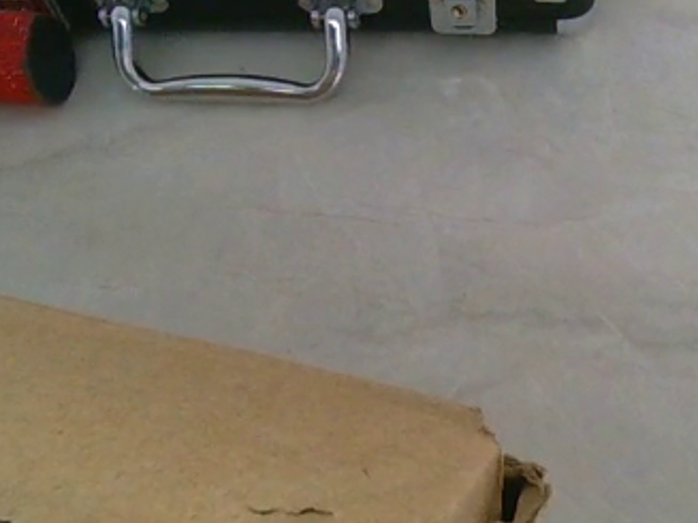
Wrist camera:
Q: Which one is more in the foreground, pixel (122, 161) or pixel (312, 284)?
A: pixel (312, 284)
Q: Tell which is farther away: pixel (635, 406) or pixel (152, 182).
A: pixel (152, 182)
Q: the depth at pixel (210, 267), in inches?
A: 13.0 inches
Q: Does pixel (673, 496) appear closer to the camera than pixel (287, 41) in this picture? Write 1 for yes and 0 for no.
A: 1
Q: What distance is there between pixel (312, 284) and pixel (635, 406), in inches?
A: 4.9 inches
